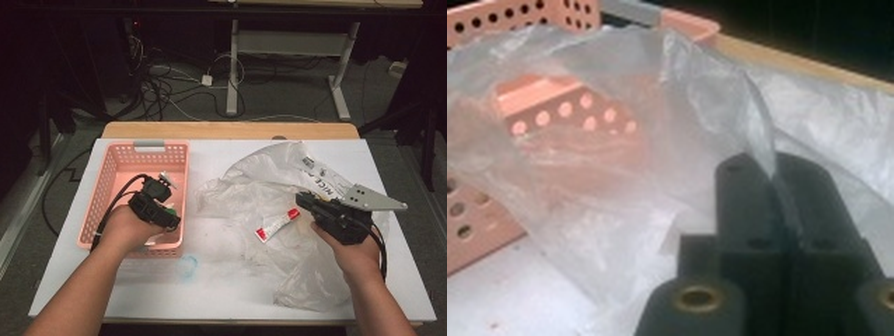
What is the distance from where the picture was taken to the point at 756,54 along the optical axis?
632 mm

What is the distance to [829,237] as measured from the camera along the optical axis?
8.1 centimetres

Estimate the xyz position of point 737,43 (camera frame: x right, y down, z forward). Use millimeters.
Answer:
(74, -137, 665)

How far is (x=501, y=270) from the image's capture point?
13.51 inches

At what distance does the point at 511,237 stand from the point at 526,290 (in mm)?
45

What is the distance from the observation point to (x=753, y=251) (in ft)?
0.26

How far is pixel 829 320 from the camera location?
78 millimetres

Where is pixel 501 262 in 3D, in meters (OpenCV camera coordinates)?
(-0.095, 0.054, 0.350)

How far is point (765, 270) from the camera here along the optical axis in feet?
0.26

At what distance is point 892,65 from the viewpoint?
1801mm

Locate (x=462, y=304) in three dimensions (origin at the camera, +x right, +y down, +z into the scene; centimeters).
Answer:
(-10.8, 7.1, 32.3)

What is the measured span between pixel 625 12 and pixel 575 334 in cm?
28.7

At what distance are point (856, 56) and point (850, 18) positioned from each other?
0.415 feet

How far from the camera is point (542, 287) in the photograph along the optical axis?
0.33 meters

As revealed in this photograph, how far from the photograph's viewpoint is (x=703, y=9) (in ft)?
5.23
